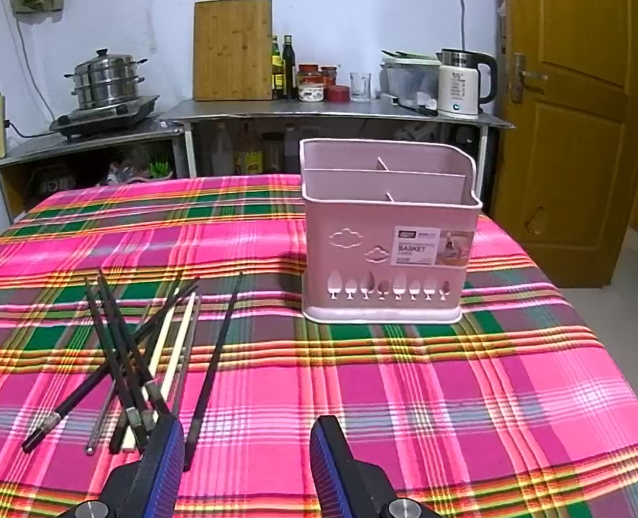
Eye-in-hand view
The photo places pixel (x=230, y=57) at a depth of 1.59 metres.
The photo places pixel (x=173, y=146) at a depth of 1.33 metres.
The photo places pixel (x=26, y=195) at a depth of 1.41 metres.
